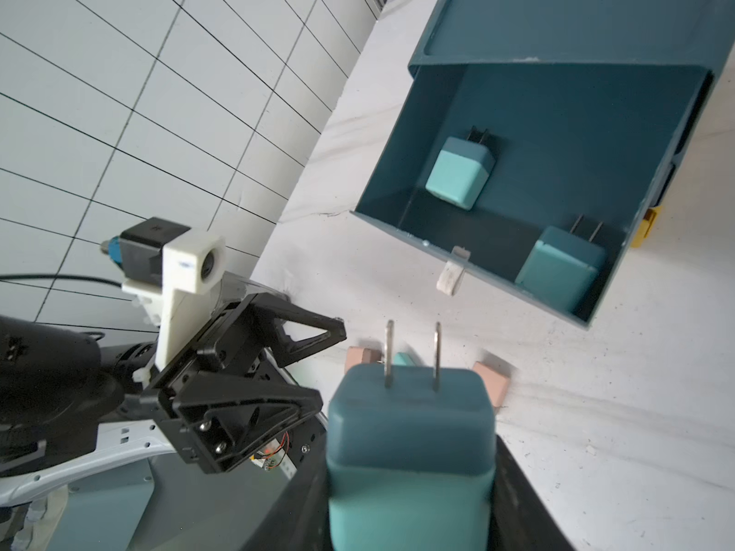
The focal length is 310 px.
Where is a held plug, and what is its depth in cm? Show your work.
Position in the image: (412, 430)
Opposite edges: (326, 436), (495, 434)
Apparent span = √((495 − 326)² + (436 − 434)²) = 169 px
Actual span ≈ 4.1 cm
Distance from the camera = focal length × actual span ÷ apparent span = 310 × 4.1 ÷ 169 = 7.5 cm
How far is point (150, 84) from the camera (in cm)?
48.4
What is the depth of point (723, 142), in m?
0.314
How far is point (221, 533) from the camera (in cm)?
52.5
